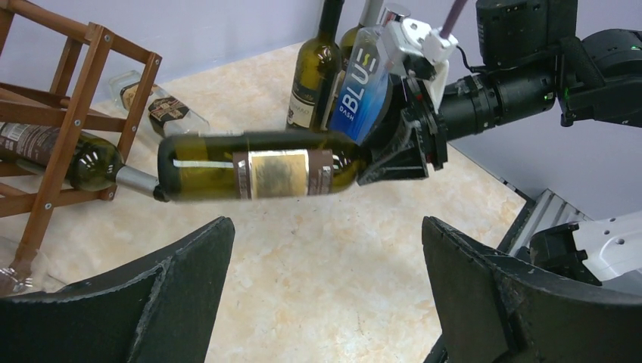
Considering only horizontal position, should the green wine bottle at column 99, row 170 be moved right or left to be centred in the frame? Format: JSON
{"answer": "right"}
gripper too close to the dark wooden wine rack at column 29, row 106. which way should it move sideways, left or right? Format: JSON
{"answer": "right"}
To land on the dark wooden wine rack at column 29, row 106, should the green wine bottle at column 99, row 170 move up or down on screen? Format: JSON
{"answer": "up"}
